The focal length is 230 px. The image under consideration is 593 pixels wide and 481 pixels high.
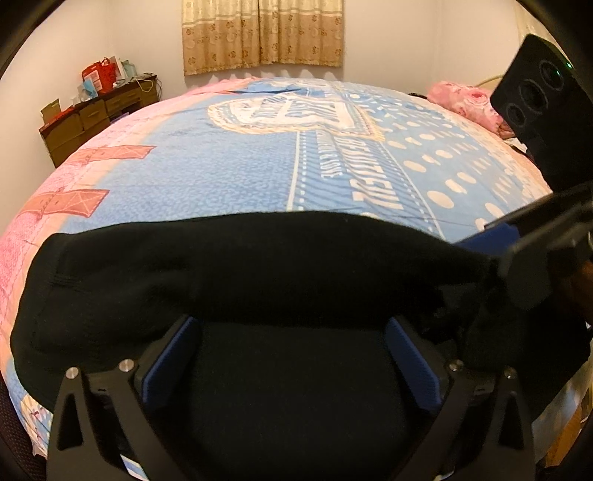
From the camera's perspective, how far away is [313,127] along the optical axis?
302mm

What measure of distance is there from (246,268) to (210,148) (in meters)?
0.223

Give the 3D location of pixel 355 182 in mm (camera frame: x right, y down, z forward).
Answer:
(59, -64, 192)

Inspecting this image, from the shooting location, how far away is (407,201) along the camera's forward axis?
18.0 cm

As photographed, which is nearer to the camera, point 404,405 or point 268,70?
point 404,405

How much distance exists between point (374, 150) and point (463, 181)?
0.429ft

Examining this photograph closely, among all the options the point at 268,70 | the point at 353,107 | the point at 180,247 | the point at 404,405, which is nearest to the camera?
the point at 404,405

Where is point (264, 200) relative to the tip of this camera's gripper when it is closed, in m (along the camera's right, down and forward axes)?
(-0.020, -0.077, 0.047)

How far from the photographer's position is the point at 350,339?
0.097m

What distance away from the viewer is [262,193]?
18.4 cm

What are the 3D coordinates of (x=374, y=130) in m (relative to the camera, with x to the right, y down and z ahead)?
(0.143, -0.206, 0.322)

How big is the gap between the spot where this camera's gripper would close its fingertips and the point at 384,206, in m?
0.116

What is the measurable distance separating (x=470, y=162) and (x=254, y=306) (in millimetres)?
407

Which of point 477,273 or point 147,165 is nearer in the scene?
point 477,273

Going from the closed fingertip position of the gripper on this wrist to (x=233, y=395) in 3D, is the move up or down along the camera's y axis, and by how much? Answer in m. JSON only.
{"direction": "down", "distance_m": 0.025}

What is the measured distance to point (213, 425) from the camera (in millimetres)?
69

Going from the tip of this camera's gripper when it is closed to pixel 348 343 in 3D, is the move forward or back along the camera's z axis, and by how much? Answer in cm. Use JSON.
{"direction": "back", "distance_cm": 3.5}

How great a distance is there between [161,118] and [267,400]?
0.479m

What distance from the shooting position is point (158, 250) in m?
0.114

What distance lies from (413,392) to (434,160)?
318mm

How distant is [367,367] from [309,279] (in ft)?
0.160

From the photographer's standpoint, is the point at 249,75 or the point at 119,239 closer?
the point at 119,239

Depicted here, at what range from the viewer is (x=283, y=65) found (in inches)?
61.60

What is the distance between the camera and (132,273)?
0.357 ft

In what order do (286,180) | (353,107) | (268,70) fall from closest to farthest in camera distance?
(286,180) < (353,107) < (268,70)

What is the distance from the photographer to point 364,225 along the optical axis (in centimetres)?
10.4

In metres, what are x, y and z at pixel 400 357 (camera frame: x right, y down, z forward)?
(0.047, 0.045, 0.081)
